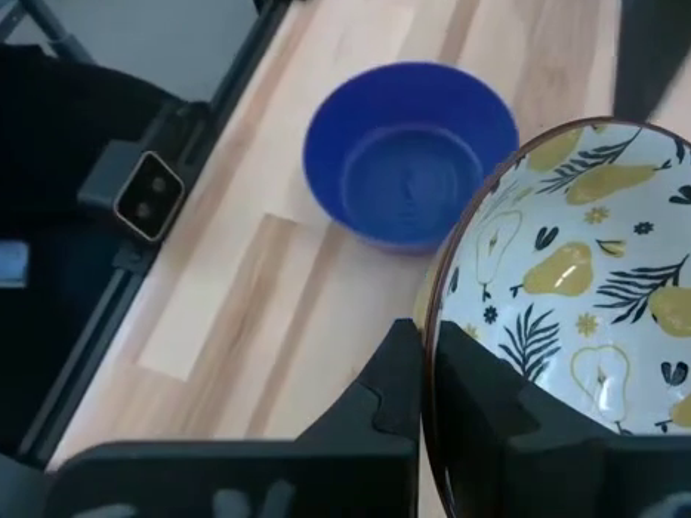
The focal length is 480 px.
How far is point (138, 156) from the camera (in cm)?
26.1
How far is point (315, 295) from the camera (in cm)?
27.2
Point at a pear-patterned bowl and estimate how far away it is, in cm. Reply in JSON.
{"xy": [608, 280], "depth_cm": 14.9}
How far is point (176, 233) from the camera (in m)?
0.29
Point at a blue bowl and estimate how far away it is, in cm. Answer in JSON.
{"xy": [412, 138], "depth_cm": 31.0}
